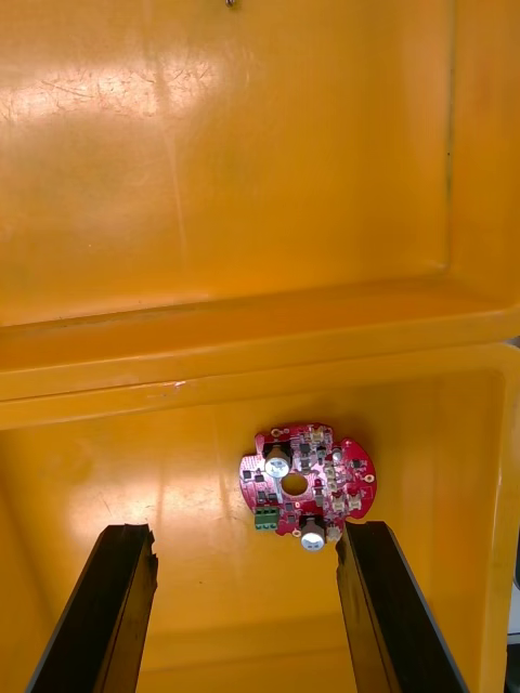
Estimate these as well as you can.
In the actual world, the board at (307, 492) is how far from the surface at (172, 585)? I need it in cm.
13.5 cm

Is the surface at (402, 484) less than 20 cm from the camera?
No

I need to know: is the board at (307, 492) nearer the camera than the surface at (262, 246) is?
No

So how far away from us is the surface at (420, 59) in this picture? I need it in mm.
217 mm

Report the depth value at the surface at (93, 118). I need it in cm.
22.0 cm

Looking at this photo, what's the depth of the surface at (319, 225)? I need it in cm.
24.2 cm

